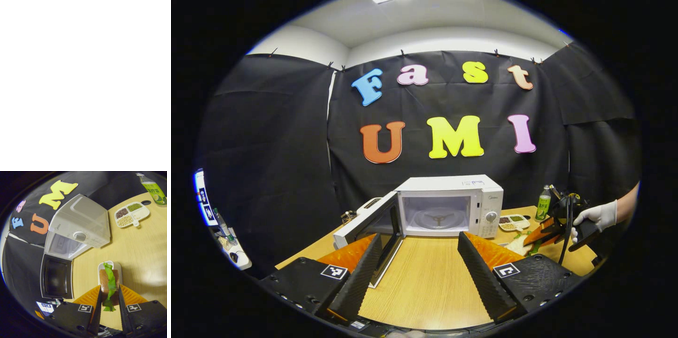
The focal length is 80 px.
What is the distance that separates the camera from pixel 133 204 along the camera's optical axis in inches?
7.95

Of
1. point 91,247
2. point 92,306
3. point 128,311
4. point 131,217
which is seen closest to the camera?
point 128,311

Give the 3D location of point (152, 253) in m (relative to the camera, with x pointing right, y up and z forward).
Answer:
(0.177, 0.003, 0.131)

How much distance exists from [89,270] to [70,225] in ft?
0.829

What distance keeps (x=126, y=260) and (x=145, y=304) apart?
0.180 meters

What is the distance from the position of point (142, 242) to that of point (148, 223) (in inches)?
3.45

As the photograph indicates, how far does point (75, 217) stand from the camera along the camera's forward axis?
20.1cm

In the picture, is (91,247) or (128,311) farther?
(91,247)

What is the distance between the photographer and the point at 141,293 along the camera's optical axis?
0.125 metres

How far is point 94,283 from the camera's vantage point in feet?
0.990

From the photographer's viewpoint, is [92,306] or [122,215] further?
[122,215]

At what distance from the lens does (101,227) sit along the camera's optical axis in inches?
10.12

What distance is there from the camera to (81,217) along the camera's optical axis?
215mm

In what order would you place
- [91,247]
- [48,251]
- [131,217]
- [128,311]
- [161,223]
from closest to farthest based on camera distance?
[128,311], [161,223], [131,217], [91,247], [48,251]

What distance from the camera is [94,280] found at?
31.0 centimetres

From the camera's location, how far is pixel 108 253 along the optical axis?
281mm

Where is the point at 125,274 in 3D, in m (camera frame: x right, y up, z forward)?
(0.123, -0.072, 0.190)

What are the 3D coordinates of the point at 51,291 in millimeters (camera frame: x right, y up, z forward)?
(-238, -264, 411)

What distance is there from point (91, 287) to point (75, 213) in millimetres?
343

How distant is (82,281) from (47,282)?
246mm

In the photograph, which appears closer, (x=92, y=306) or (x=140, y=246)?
(x=92, y=306)

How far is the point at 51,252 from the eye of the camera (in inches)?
19.88

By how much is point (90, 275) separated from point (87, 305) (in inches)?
11.18
